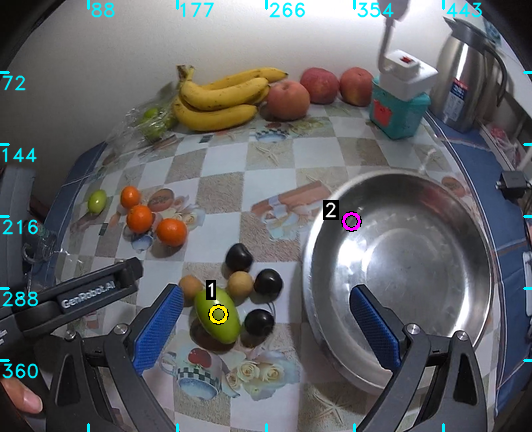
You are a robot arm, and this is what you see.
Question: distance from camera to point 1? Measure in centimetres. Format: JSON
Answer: {"value_cm": 15.9}

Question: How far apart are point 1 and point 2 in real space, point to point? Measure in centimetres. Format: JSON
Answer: {"value_cm": 15.9}

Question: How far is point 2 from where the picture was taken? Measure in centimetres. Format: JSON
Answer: {"value_cm": 20.2}

